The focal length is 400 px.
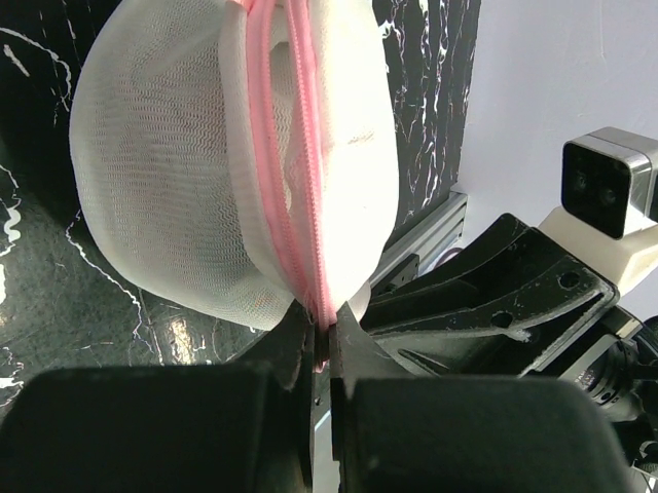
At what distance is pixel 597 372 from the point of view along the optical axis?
20.4 cm

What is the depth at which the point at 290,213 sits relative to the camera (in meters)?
0.117

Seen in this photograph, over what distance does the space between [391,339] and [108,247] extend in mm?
126

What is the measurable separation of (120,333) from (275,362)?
16.4 cm

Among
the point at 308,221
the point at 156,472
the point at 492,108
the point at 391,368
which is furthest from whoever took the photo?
the point at 492,108

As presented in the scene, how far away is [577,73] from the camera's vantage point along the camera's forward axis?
0.514 m

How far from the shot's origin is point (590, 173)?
187mm

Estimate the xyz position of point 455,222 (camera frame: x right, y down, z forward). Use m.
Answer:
(0.210, -0.047, 0.670)

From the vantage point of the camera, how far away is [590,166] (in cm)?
18.6

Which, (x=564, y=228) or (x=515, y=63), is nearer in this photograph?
(x=564, y=228)

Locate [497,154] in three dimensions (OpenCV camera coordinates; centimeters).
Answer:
(25.7, -14.8, 61.6)

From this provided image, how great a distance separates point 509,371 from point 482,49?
0.524 meters

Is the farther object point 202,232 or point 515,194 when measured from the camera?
point 515,194

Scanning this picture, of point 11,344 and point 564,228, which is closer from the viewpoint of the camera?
point 11,344

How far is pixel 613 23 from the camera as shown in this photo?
475 millimetres

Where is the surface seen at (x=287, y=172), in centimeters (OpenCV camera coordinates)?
(-1.2, -2.2, 11.4)

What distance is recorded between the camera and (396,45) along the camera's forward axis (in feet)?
1.194

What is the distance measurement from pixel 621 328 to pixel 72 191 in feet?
0.791

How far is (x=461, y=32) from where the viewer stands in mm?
479

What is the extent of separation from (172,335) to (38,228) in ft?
0.325

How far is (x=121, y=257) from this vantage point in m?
0.163

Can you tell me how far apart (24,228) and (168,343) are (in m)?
0.105

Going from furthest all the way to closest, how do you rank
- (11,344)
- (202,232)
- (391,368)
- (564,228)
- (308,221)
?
(564,228), (11,344), (202,232), (308,221), (391,368)
